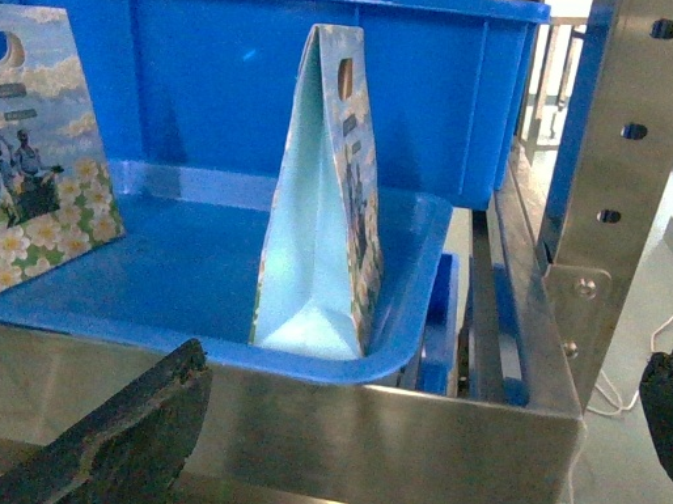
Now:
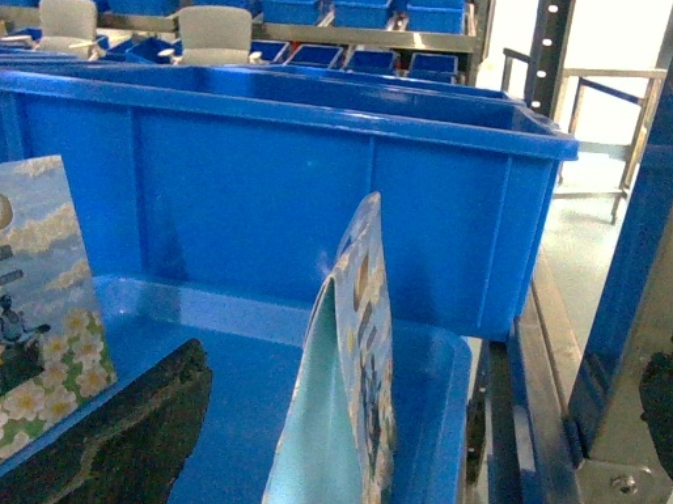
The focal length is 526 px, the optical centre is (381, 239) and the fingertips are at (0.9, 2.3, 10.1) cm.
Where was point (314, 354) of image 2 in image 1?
[304, 114]
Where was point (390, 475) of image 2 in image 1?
[376, 288]
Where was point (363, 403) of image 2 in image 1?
[349, 197]
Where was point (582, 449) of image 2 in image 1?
[548, 260]
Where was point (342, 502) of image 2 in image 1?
[330, 263]
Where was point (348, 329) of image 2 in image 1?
[334, 101]
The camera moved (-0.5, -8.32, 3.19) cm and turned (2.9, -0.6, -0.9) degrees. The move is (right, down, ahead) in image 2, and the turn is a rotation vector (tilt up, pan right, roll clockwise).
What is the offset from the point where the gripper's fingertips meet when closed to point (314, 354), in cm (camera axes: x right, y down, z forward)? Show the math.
In image 1: (304, 114)
Lens distortion: small
With the camera's turn undone = (304, 114) rotated by (-2.9, 0.6, 0.9) degrees = (312, 141)
Parallax in y = 141 - 354 = -213 px
Pixels from centre = 141 - 239 = -98 px
Depth = (focal length · move down - pixels from centre · move ahead) / parallax = (526 · (-8.32) - (-98) · 3.19) / (-213) = (-4376.32 - (-312.62)) / (-213) = -4063.7 / (-213) = 19.1 cm
Right of the camera = (x - centre x) · depth / focal length = (314 - 381) · 19.1 / 526 = -2.4 cm
Down from the camera = (y - centre y) · depth / focal length = (354 - 239) · 19.1 / 526 = 4.2 cm
From the fingertips = (right, down, depth) - fingertips = (-2.4, 4.2, 19.1) - (0.9, 2.3, 10.1) = (-3.3, 1.9, 9.0) cm
Is that point where the fingertips would close? no
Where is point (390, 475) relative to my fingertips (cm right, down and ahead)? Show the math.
In image 1: (376, 288)
Lens distortion: small
With the camera's turn undone = (376, 288) rotated by (-2.9, 0.6, 0.9) degrees = (381, 315)
Parallax in y = 315 - 475 = -160 px
Pixels from centre = 315 - 239 = 76 px
Depth = (focal length · move down - pixels from centre · move ahead) / parallax = (526 · (-8.32) - 76 · 3.19) / (-160) = (-4376.32 - 242.44) / (-160) = -4618.76 / (-160) = 28.9 cm
Right of the camera = (x - centre x) · depth / focal length = (390 - 381) · 28.9 / 526 = 0.5 cm
Down from the camera = (y - centre y) · depth / focal length = (475 - 239) · 28.9 / 526 = 13.0 cm
From the fingertips = (right, down, depth) - fingertips = (0.5, 13.0, 28.9) - (0.9, 2.3, 10.1) = (-0.4, 10.7, 18.8) cm
Is that point where the fingertips would close? no
